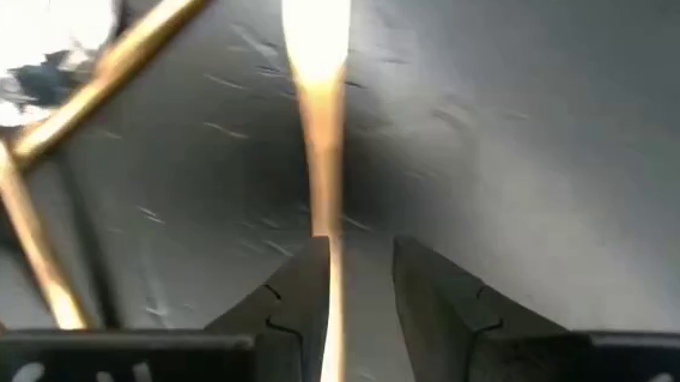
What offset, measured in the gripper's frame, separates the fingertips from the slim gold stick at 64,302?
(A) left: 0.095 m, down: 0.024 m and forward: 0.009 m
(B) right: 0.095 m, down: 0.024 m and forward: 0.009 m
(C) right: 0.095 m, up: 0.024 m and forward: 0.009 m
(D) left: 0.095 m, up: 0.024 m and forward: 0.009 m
A
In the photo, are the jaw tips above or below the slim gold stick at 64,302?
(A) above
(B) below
A
